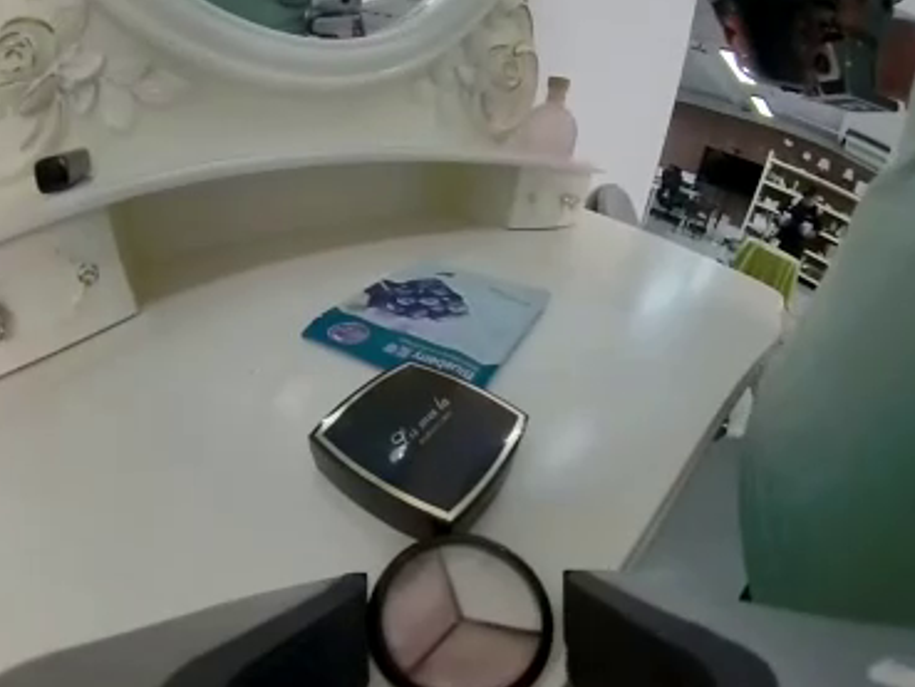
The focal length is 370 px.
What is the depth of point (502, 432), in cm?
14.1
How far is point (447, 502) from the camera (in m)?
0.116
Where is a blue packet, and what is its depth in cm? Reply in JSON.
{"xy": [430, 323], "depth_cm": 23.5}
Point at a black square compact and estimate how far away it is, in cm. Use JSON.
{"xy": [420, 442], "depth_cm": 13.3}
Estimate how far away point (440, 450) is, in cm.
13.2
